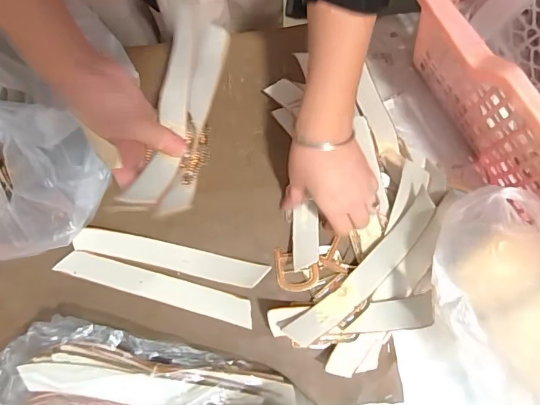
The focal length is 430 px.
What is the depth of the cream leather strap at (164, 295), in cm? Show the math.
Endpoints: (62, 259), (251, 315)
Real span ≈ 22.7 cm
Span in pixels = √((251 - 62)² + (315 - 259)²) = 197 px
Distance from the camera = focal length × real span / span in pixels = 430 × 22.7 / 197 = 49.5 cm
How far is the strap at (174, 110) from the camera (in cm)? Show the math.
Endpoints: (204, 15), (141, 209)
Real span ≈ 19.0 cm
Span in pixels = √((204 - 141)² + (209 - 15)²) = 204 px
Distance from the camera = focal length × real span / span in pixels = 430 × 19.0 / 204 = 40.0 cm
